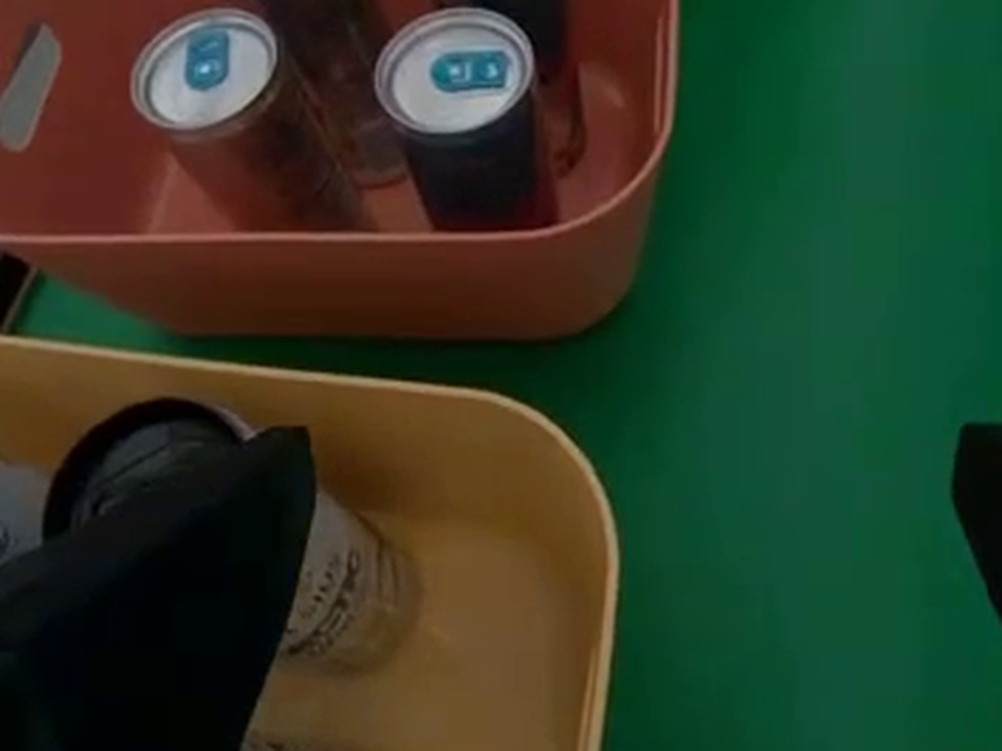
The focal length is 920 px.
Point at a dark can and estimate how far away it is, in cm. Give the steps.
Pixel: (218, 88)
Endpoints: (189, 174), (308, 103)
Span in the image = sqrt((308 - 189)^2 + (174 - 103)^2) = 139 px
True span: about 5.1 cm
Distance from the camera = focal length * true span / span in the image = 920 * 5.1 / 139 = 33.8 cm
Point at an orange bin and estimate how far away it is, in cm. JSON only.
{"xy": [80, 201], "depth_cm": 40.9}
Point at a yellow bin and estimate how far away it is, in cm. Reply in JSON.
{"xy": [469, 715], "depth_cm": 33.1}
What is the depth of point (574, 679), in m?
0.33
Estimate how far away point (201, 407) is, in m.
0.23
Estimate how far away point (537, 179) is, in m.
0.35
